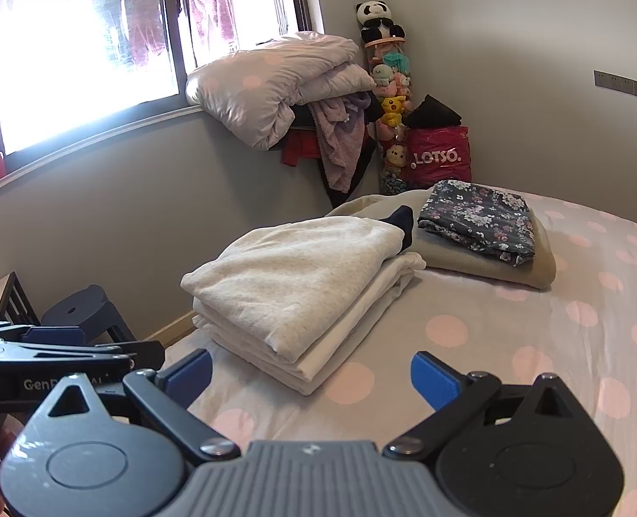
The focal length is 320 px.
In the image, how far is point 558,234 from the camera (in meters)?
0.66

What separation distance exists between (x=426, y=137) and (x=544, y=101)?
2.475ft

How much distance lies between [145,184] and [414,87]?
1652 millimetres

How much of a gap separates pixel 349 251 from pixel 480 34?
1.82 meters

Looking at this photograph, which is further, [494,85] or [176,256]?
[494,85]

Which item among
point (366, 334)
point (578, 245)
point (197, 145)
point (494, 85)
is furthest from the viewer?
point (494, 85)

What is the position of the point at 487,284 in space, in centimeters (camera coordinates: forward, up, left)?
(54.0, -4.4, -31.8)

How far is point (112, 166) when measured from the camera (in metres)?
0.95

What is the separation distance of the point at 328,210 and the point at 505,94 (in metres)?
1.27

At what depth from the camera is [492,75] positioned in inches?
55.82

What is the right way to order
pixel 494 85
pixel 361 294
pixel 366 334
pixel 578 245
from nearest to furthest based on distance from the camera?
pixel 361 294 → pixel 366 334 → pixel 578 245 → pixel 494 85

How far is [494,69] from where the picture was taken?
4.555 feet

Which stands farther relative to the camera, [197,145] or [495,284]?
[197,145]

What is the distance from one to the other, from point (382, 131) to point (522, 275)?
1618mm

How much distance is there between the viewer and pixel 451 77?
158.8 cm

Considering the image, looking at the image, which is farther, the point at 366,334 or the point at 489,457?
the point at 366,334

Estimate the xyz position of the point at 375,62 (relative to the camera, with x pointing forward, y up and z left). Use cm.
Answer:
(169.8, 121.5, -35.4)

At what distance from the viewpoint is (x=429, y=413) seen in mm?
340

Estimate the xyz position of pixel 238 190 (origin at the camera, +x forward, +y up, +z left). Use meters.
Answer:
(1.378, 0.303, 0.355)

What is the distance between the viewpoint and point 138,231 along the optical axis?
3.553 ft

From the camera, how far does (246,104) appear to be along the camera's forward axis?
1065mm

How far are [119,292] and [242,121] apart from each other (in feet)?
2.63

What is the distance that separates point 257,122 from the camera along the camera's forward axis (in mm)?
1099
